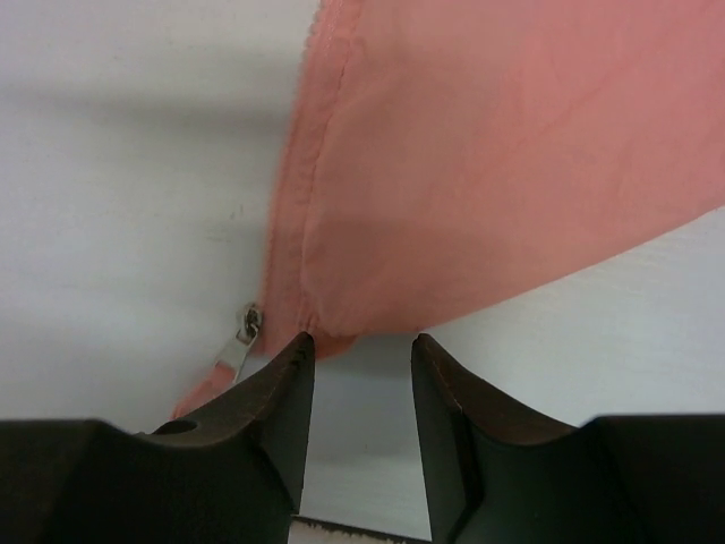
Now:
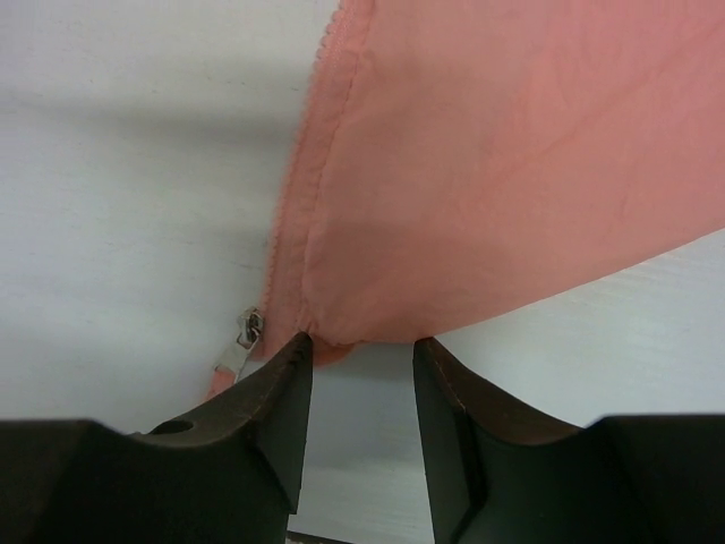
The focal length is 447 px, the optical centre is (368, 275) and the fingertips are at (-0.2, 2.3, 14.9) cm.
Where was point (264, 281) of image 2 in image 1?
[261, 276]
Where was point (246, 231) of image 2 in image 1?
[242, 224]
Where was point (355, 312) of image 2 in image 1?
[354, 304]
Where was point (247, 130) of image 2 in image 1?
[237, 119]
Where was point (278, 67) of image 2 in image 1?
[265, 53]
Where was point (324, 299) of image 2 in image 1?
[323, 292]
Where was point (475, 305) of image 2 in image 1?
[473, 294]
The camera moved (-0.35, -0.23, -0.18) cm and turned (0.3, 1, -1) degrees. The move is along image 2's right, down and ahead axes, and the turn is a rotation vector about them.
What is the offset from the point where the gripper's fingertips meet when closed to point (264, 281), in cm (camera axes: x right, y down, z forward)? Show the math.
In image 1: (261, 276)
Lens distortion: small
Corrected for the turn = (261, 276) rotated by (-0.3, -1, 1) degrees = (253, 276)
Disparity in x = 253 - 264 = -11 px
Pixels from centre = 253 - 368 = -115 px
Depth = (focal length × move right - pixels from centre × move ahead) / disparity = (447 × (-0.35) - (-115) × (-0.18)) / (-11) = (-156.45 - 20.7) / (-11) = -177.15 / (-11) = 16.1 cm
Right of the camera = (x - centre x) × depth / focal length = (264 - 368) × 16.1 / 447 = -3.7 cm
Down from the camera = (y - centre y) × depth / focal length = (281 - 275) × 16.1 / 447 = 0.2 cm
Offset = (right, down, depth) - fingertips = (-3.7, 0.2, 16.1) - (-0.2, 2.3, 14.9) = (-3.5, -2.1, 1.2) cm
Between the fingers? no
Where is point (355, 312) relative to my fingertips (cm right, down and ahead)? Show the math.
In image 1: (354, 304)
Lens distortion: small
Corrected for the turn = (354, 304) rotated by (-0.3, -1, 1) degrees = (346, 306)
Disparity in x = 346 - 355 = -9 px, too small to triangulate
Depth by eye ≈ 14.7 cm
Right of the camera = (x - centre x) × depth / focal length = (355 - 368) × 14.7 / 447 = -0.4 cm
Down from the camera = (y - centre y) × depth / focal length = (312 - 275) × 14.7 / 447 = 1.2 cm
Offset = (right, down, depth) - fingertips = (-0.4, 1.2, 14.7) - (-0.2, 2.3, 14.9) = (-0.2, -1.1, -0.2) cm
Between the fingers? maybe
